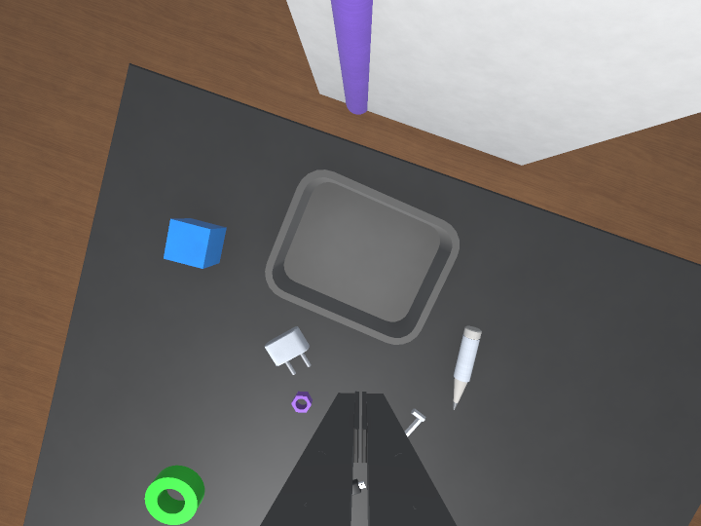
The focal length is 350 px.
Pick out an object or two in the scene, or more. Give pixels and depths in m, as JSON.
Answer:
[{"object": "charger", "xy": [288, 348], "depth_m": 0.365}, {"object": "bin", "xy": [361, 257], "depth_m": 0.363}, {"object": "nut", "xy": [302, 406], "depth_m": 0.388}, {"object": "cube", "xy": [194, 243], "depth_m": 0.330}, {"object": "hex key", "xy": [415, 422], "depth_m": 0.385}, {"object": "marker", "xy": [465, 360], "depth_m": 0.361}]

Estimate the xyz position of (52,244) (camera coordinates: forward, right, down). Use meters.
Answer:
(1.335, -1.148, -0.073)

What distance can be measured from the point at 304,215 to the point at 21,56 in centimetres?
158.8

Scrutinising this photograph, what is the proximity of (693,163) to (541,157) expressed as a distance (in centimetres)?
62.4

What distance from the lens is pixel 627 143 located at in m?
1.215

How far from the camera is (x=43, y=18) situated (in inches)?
48.01

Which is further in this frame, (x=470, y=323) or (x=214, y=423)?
(x=214, y=423)

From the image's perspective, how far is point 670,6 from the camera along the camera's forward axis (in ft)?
1.334

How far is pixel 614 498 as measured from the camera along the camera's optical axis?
1.297ft

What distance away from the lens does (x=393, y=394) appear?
0.386 meters

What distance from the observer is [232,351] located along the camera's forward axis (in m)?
0.385

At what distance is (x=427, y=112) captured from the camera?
103.5 cm

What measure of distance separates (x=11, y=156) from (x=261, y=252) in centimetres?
154.0

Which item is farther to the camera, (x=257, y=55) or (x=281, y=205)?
(x=257, y=55)

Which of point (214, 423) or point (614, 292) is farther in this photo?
point (214, 423)

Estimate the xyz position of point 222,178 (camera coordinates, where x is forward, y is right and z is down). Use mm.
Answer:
(359, -132, -87)

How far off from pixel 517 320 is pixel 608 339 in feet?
0.322

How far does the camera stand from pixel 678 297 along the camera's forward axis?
36.1 centimetres
